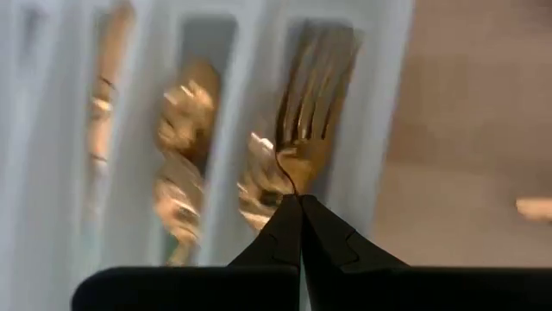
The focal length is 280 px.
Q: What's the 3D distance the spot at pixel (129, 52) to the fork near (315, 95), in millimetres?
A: 103 millimetres
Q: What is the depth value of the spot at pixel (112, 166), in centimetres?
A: 14.9 centimetres
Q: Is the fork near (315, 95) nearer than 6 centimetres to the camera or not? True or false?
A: false
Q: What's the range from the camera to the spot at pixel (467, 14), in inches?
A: 4.4 inches
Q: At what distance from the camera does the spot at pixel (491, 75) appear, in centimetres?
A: 11.3 centimetres
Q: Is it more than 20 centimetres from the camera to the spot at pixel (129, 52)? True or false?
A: false
